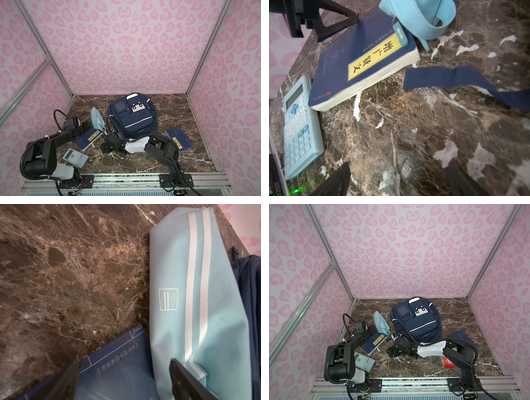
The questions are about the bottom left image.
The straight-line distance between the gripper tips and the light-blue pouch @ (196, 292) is 107 mm.
